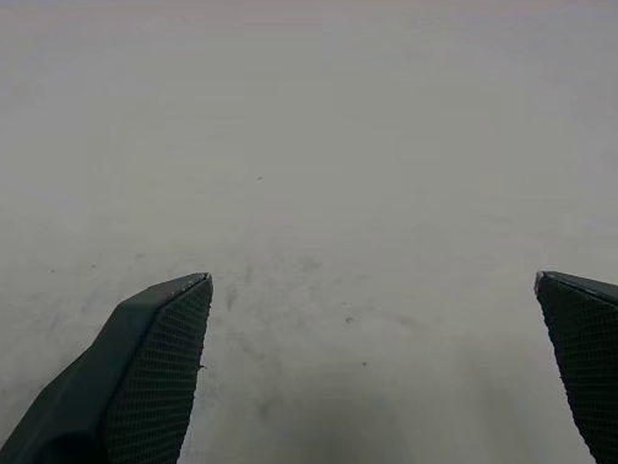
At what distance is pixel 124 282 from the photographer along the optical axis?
0.170 metres

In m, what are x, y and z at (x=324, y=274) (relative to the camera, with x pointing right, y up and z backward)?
(0.006, -0.015, -0.174)

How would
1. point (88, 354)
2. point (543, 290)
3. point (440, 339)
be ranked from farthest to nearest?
1. point (440, 339)
2. point (543, 290)
3. point (88, 354)

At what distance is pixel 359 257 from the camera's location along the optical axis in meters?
0.180

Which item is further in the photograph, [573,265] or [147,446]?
[573,265]

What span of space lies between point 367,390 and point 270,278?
0.055 metres

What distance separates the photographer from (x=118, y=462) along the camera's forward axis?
0.202 ft

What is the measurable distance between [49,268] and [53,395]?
128 mm

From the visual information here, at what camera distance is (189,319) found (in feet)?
0.297

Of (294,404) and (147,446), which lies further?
(294,404)

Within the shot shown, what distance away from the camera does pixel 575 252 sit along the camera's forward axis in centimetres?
18.1

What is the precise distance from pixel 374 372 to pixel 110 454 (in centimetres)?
9.4

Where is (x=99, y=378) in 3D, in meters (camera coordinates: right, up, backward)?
(-0.027, -0.019, -0.064)

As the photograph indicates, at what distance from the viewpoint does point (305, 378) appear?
14.1 centimetres

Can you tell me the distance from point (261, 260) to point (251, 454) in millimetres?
73

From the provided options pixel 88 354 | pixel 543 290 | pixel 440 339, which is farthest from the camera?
pixel 440 339

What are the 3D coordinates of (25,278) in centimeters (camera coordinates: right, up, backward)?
(-10.1, -1.6, -17.2)

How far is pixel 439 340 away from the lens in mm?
150

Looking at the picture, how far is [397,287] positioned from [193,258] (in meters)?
0.075

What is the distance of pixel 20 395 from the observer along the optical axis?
0.444 ft

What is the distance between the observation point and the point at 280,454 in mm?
122

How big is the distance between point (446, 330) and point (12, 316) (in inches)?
5.53

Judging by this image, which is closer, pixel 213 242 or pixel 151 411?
pixel 151 411
